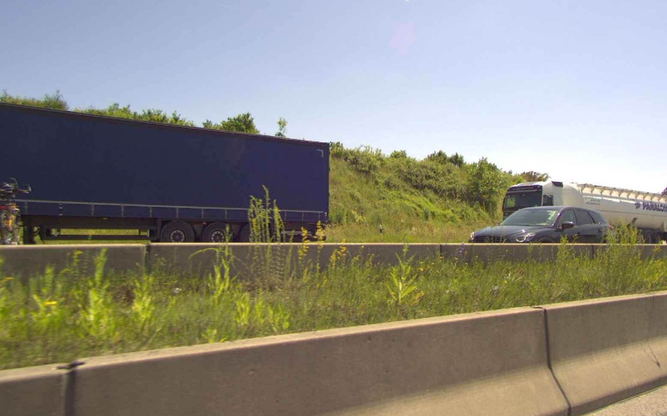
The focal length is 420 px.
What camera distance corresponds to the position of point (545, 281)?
464 cm

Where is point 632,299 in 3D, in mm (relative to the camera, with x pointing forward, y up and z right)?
(4450, -929, 3138)

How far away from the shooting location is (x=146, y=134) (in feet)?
42.5

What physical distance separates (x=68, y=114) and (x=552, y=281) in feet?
41.6

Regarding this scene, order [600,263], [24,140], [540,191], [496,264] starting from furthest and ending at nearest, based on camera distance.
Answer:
[540,191] → [24,140] → [600,263] → [496,264]

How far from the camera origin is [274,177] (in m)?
15.1

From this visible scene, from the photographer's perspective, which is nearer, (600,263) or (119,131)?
(600,263)

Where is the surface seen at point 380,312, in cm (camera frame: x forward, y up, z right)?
(306, -74, 34)

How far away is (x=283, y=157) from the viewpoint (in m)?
15.4

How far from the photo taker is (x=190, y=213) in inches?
533

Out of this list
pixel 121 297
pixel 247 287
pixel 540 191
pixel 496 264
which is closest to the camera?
pixel 121 297

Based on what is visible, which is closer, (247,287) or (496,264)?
(247,287)

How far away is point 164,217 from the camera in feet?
43.4

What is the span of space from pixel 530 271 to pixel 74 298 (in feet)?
16.0

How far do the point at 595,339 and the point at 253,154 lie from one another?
12301mm

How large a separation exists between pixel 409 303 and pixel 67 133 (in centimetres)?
1226

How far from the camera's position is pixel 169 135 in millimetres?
13246

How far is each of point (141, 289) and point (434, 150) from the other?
5298cm

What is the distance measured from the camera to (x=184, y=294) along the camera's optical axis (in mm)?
3282

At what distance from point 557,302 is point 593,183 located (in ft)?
86.5

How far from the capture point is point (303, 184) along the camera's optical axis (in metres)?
15.7

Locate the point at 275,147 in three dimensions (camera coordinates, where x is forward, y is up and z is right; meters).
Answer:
(15.18, 2.08, -2.10)

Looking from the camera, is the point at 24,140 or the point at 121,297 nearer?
the point at 121,297
